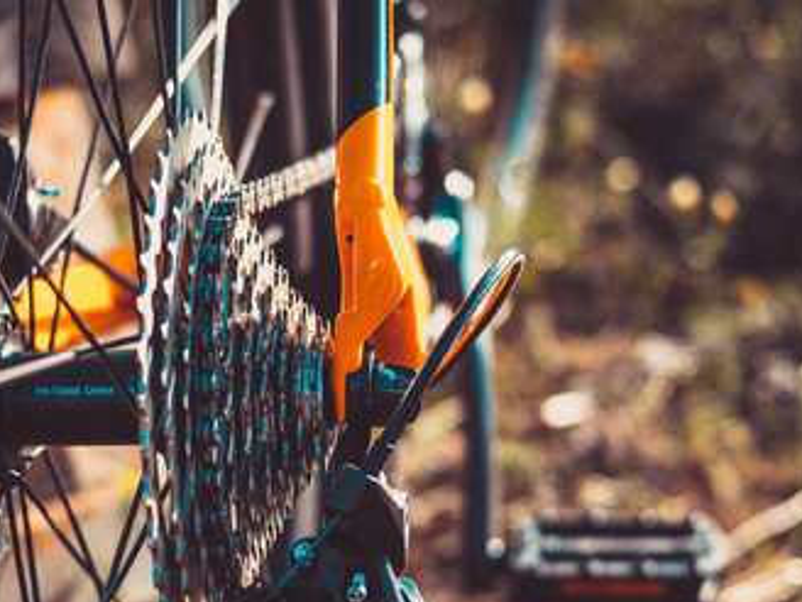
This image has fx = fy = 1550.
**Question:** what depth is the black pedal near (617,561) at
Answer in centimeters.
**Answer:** 74.3

